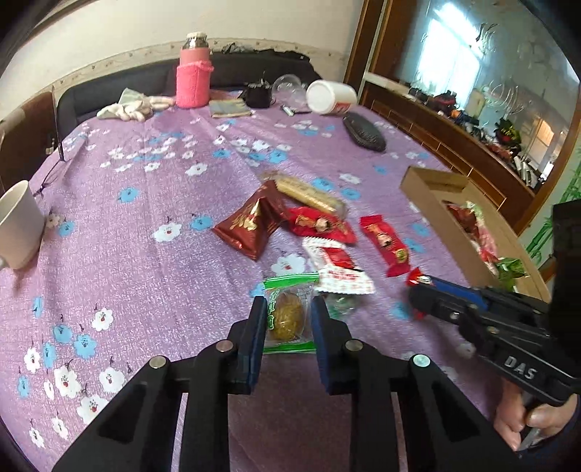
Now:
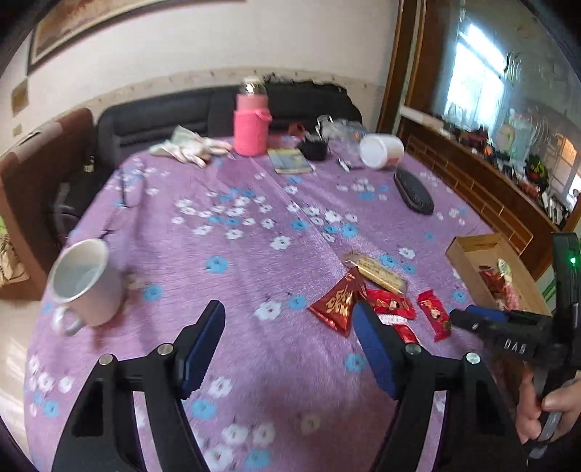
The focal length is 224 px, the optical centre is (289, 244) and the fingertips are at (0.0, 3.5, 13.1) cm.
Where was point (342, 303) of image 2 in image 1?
[247, 215]
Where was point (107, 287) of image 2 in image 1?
[24, 227]
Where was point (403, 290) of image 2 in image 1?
[338, 211]
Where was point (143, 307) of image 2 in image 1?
[54, 243]
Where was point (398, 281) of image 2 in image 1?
[331, 200]
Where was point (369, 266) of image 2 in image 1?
[294, 184]
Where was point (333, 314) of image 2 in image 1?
[236, 231]
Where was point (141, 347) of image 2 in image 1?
[44, 280]
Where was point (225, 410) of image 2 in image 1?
[104, 347]
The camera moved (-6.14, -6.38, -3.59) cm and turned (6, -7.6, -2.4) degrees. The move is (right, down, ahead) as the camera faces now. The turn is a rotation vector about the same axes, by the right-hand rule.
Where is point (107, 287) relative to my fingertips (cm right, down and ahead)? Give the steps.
Same point in image 1: (24, 227)
Lens distortion: too large to triangulate
Estimated depth ≈ 16.7 cm
Right of the camera ≈ -18.3 cm
Down from the camera ≈ 4.3 cm
From the fingertips = (right, down, depth) − fingertips = (-18.3, 4.3, 16.7) − (0.0, 3.5, 13.1) = (-18.3, 0.8, 3.6) cm
Is that point where the fingertips would close? no
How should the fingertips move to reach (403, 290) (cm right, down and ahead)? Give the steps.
Same point in image 1: (338, 211)
Lens distortion: too large to triangulate
Estimated depth ≈ 23.6 cm
Right of the camera ≈ 13.5 cm
Down from the camera ≈ 5.5 cm
From the fingertips = (right, down, depth) − fingertips = (13.5, 5.5, 23.6) − (0.0, 3.5, 13.1) = (13.5, 2.0, 10.5) cm
Is that point where the fingertips would close? no
